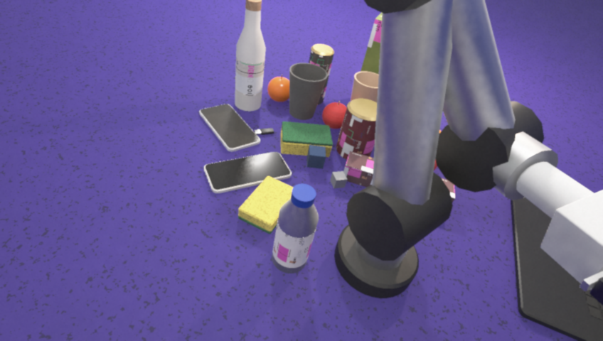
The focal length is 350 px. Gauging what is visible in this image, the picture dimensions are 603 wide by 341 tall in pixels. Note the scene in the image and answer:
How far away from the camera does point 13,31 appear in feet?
2.98

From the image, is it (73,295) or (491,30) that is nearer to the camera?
(491,30)

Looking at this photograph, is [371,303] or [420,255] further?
[420,255]

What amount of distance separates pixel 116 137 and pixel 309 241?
1.446ft

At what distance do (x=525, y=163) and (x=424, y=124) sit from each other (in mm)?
126

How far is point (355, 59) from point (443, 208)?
760 mm

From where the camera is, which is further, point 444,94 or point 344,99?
point 344,99

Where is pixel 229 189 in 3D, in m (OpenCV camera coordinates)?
(-0.124, 0.032, 0.608)

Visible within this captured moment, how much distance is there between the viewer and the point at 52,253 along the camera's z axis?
48.0 centimetres

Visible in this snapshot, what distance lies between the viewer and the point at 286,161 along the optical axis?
27.28 inches

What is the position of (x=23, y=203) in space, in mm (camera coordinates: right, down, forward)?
(-418, 50, 532)

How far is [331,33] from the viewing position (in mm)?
1225

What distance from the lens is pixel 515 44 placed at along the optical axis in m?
1.44

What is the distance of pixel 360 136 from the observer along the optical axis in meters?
0.68

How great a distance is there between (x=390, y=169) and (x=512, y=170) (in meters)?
0.13

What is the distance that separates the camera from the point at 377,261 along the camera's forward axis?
1.603 ft

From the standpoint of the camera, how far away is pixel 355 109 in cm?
66.5
